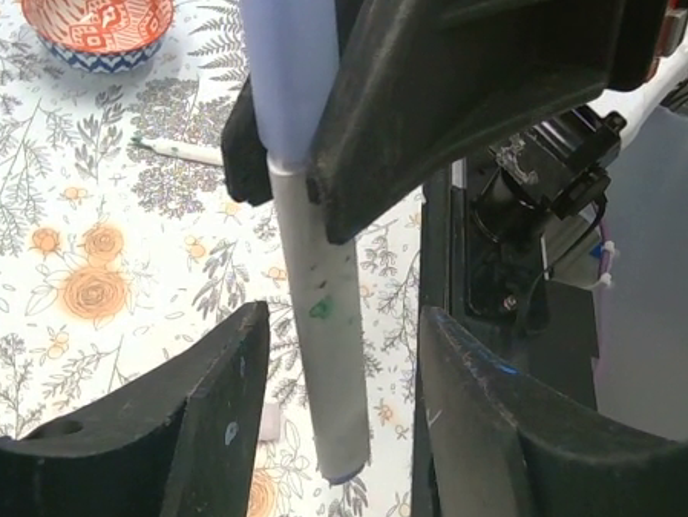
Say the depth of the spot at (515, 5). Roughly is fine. Its depth is about 10 cm.
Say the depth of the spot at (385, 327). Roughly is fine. Its depth is about 46 cm.
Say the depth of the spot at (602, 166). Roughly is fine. Its depth is about 43 cm.
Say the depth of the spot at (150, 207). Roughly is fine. Its depth is about 46 cm.
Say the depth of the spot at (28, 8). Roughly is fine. Its depth is about 47 cm.
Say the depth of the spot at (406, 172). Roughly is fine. Its depth is about 10 cm.
